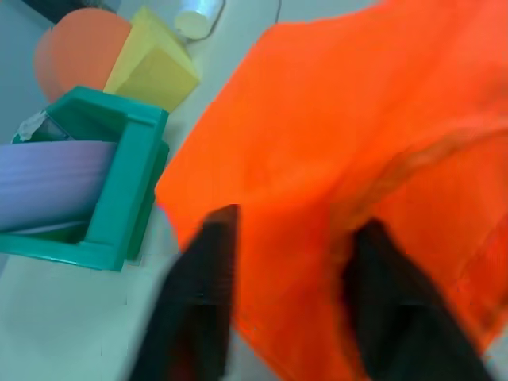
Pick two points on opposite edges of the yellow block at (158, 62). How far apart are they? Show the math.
Actual size ~ 8.1 cm
Endpoints: (122, 48), (198, 79)
Apparent size = sqrt((198 - 122)**2 + (79 - 48)**2) = 82 px
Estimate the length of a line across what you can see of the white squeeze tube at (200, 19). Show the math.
Actual size ~ 4.0 cm
Endpoints: (175, 19), (216, 19)
Apparent size = 216 - 175 = 41 px
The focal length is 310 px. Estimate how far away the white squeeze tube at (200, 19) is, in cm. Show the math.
Depth = focal length * actual size / apparent size = 310 * 4.0 / 41 = 30.2 cm
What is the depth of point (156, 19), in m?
0.321
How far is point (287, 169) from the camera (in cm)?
16.4
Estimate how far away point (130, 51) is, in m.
0.288
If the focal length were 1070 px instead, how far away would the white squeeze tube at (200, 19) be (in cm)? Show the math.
Depth = focal length * actual size / apparent size = 1070 * 4.0 / 41 = 104.4 cm
